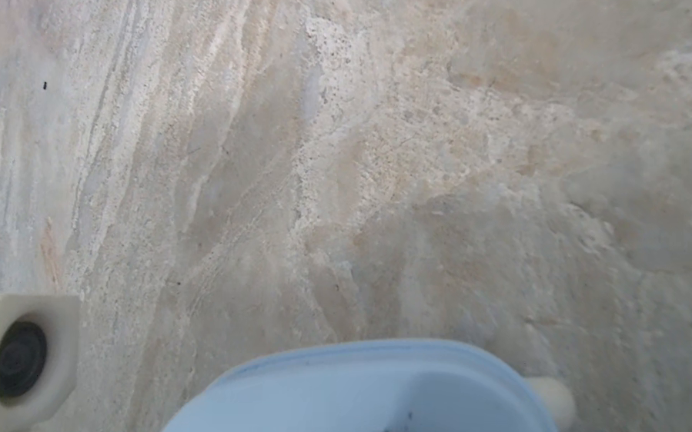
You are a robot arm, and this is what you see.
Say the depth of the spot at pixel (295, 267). ~19.1 cm.
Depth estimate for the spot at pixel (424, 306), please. ~15.4 cm.
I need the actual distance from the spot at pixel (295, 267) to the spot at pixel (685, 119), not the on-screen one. ~13.1 cm.
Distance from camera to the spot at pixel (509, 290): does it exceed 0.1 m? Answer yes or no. Yes.
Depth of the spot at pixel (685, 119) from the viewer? ~10.9 cm.
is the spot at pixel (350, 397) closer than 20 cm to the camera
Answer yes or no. Yes.
